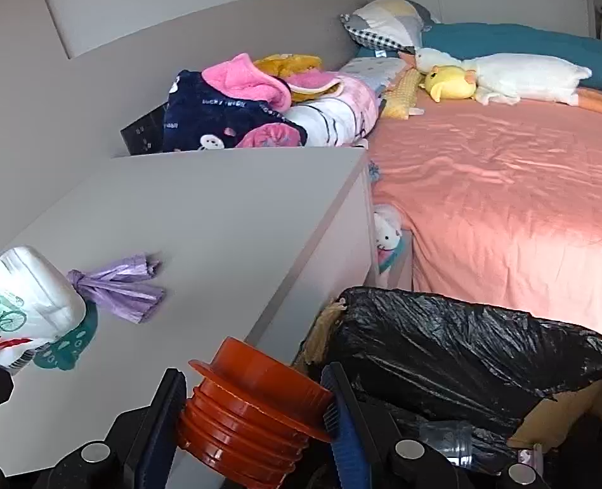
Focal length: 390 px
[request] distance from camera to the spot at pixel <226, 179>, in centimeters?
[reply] 47.7
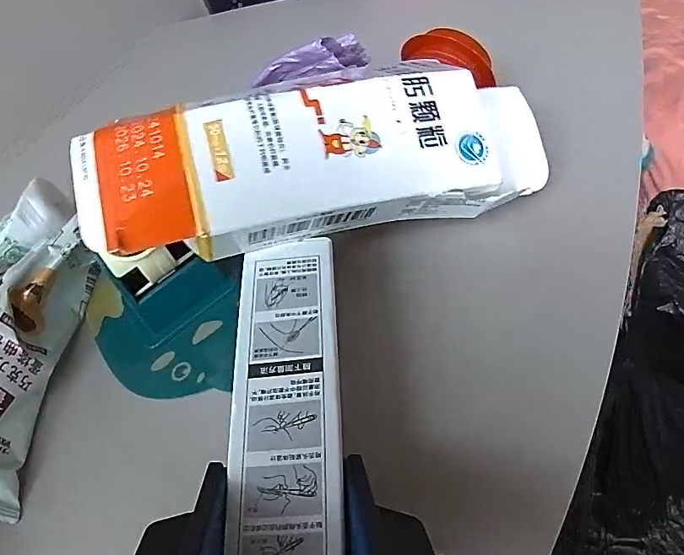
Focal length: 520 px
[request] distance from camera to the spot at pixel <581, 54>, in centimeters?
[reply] 25.2
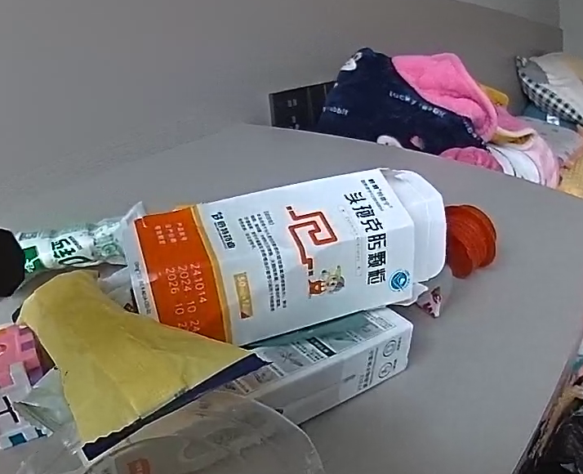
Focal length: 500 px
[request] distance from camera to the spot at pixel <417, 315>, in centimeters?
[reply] 27.3
